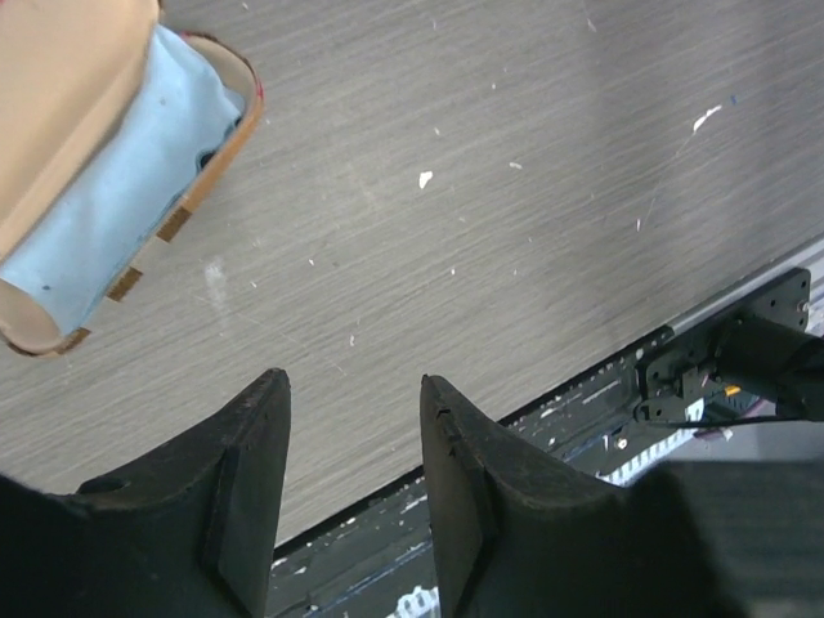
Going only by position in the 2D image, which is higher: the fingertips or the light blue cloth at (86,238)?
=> The light blue cloth at (86,238) is higher in the 2D image.
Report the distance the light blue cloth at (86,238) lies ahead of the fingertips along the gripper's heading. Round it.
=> 0.10 metres ahead.
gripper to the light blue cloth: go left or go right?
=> left
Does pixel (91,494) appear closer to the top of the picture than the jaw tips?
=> No.
